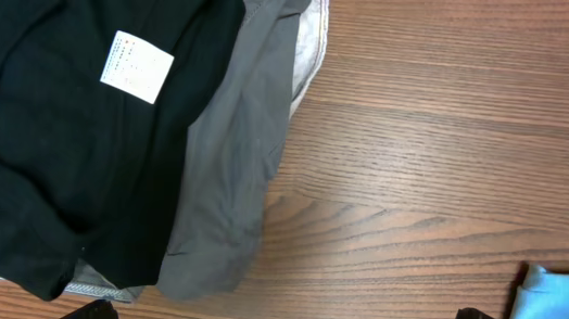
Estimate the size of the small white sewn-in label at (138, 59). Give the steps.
Actual span ≈ 2.7 cm
Opposite edges: (125, 92), (146, 42)
Span in the image = √((146 − 125)² + (92 − 42)²) = 54 px
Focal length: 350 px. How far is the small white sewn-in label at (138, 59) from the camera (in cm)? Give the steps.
Distance from the camera = focal length × actual span / span in the image = 350 × 2.7 / 54 = 17.5 cm
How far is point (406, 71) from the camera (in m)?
0.313
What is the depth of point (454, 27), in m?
0.308
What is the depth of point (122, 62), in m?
0.175
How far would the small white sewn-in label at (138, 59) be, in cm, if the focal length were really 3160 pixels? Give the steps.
Distance from the camera = focal length × actual span / span in the image = 3160 × 2.7 / 54 = 158.0 cm
